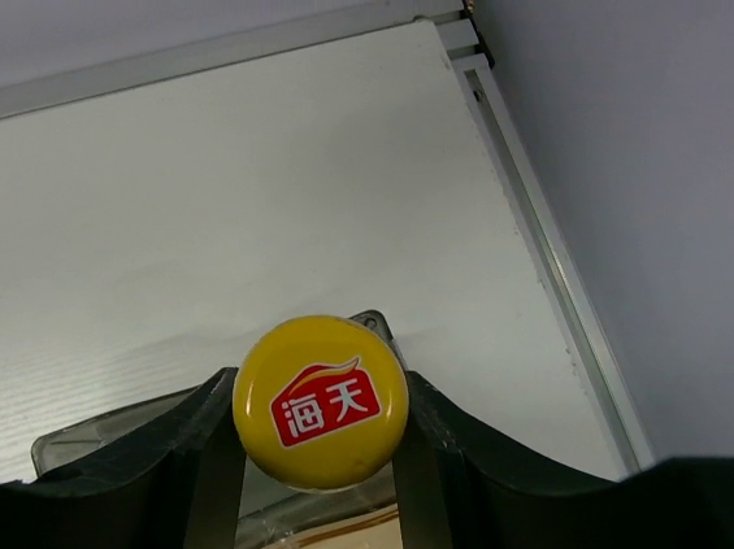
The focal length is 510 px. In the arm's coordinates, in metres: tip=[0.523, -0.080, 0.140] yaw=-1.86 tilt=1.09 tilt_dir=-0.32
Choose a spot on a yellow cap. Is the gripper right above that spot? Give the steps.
Yellow cap: pixel (320, 396)
Where the gripper would land: (317, 381)
Offset right in the image: about -0.002 m
Offset up in the image: about -0.008 m
Image right, in the arm's axes = (cos(yaw), sin(yaw)) = (cos(-1.86), sin(-1.86)) = (-0.285, -0.958)
Image up, in the arm's axes = (-sin(yaw), cos(yaw)) = (0.958, -0.285)
Move = offset right * image right + offset up * image up = -0.002 * (-0.285, -0.958) + (-0.008) * (0.958, -0.285) = (-0.007, 0.004) m
Goal = tip + move = (0.523, -0.080) + (-0.007, 0.004) = (0.516, -0.076) m
Distance to move = sqrt((-0.007)^2 + 0.004^2) = 0.008 m
Lined up (within 0.02 m)? 0.008 < 0.02, so yes
